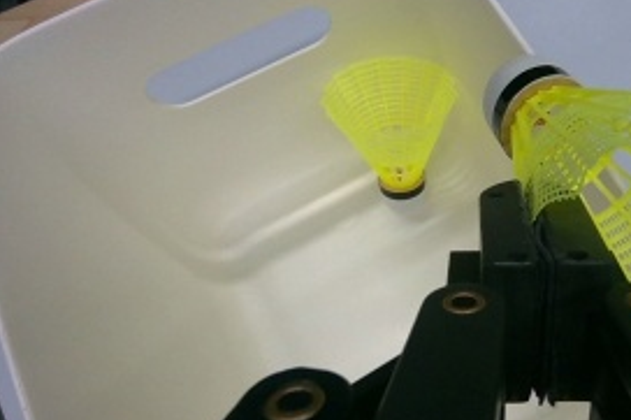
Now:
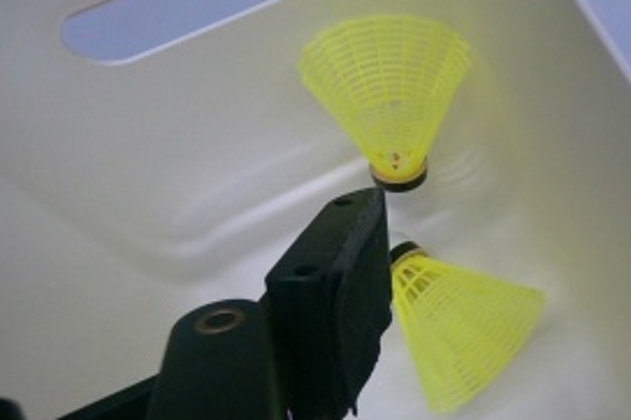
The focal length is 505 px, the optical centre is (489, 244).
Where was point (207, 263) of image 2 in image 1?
[244, 265]
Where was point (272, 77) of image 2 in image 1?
[297, 110]
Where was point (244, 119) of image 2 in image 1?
[274, 145]
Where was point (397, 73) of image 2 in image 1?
[398, 103]
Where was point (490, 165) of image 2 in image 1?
[477, 175]
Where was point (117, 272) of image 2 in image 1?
[174, 273]
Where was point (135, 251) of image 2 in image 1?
[187, 257]
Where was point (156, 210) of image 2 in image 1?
[202, 222]
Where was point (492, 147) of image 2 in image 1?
[478, 159]
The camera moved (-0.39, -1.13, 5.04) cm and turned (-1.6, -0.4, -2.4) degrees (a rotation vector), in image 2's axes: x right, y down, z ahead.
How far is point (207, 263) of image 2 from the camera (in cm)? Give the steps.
Same point in image 1: (244, 265)
Lens distortion: small
Corrected for the turn = (244, 265) rotated by (1.6, 0.4, 2.4) degrees = (248, 241)
Shift in x = 248 − 207 = 41 px
Pixels from centre = 248 − 489 = -241 px
Depth = (focal length × move right − pixels from centre × move ahead) ÷ shift = (505 × (-0.39) − (-241) × 5.04) ÷ 41 = (-196.95 − (-1214.64)) ÷ 41 = 1017.69 ÷ 41 = 24.8 cm
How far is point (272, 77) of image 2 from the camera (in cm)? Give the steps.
Same point in image 1: (297, 110)
Lens distortion: small
Corrected for the turn = (297, 110) rotated by (1.6, 0.4, 2.4) degrees = (306, 87)
Shift in x = 306 − 272 = 34 px
Pixels from centre = 306 − 489 = -183 px
Depth = (focal length × move right − pixels from centre × move ahead) ÷ shift = (505 × (-0.39) − (-183) × 5.04) ÷ 34 = (-196.95 − (-922.32)) ÷ 34 = 725.37 ÷ 34 = 21.3 cm
